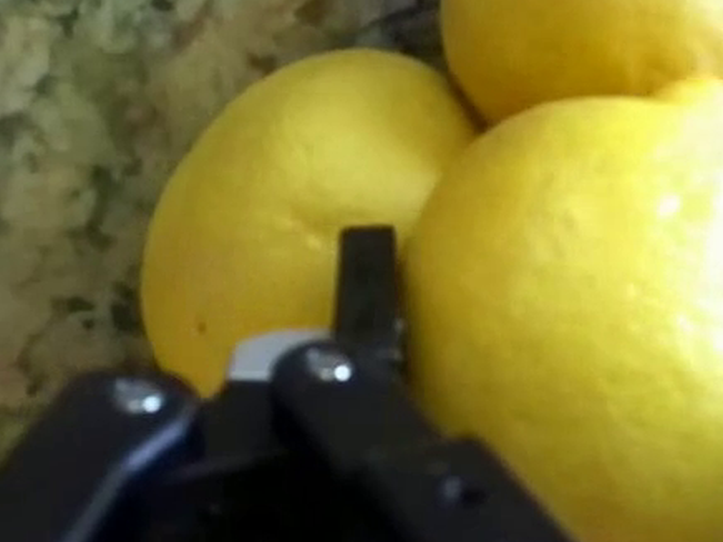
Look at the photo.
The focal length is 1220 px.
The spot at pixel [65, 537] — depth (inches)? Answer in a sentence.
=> Along the camera's viewing axis, the spot at pixel [65, 537] is 3.9 inches out.
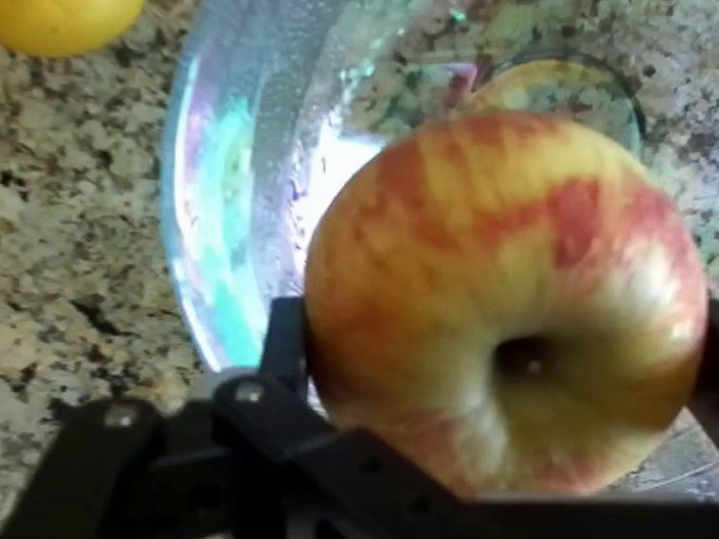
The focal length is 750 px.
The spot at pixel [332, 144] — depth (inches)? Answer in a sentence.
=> Along the camera's viewing axis, the spot at pixel [332, 144] is 13.1 inches out.
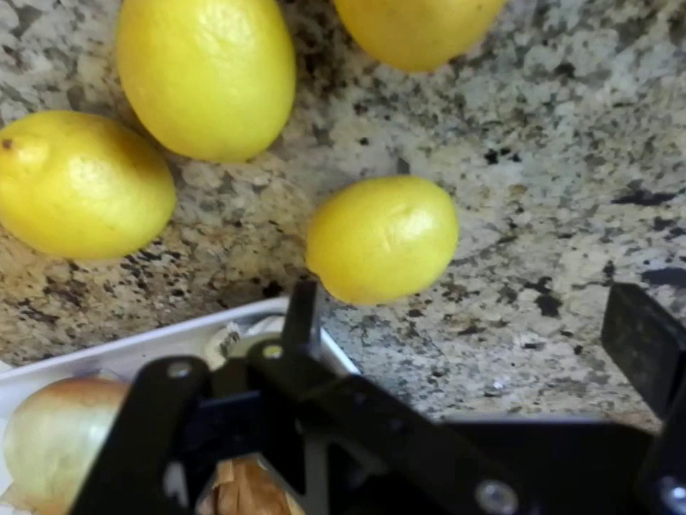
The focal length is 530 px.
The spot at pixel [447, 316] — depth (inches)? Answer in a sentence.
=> Along the camera's viewing axis, the spot at pixel [447, 316] is 12.6 inches out.
